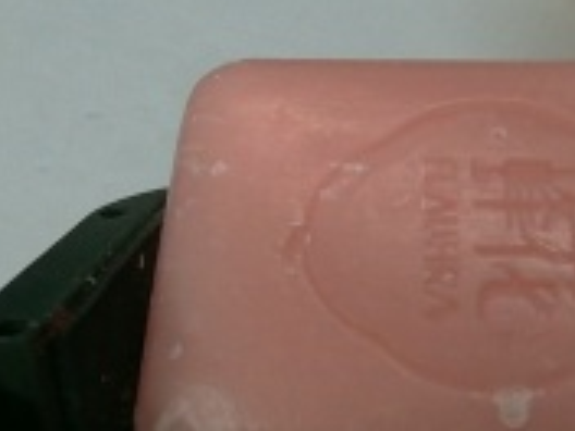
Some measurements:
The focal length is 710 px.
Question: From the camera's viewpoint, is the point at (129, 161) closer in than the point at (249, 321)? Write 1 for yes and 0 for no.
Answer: 0

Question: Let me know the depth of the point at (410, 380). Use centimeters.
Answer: 7.1 centimetres.

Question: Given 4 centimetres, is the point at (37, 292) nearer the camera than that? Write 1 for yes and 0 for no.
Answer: 0

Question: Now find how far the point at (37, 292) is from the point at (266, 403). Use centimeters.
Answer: 2.6 centimetres.

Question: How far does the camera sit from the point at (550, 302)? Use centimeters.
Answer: 7.1 centimetres.

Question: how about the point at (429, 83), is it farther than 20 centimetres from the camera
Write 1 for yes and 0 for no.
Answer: 0

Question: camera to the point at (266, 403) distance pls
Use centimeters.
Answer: 7.3 centimetres.

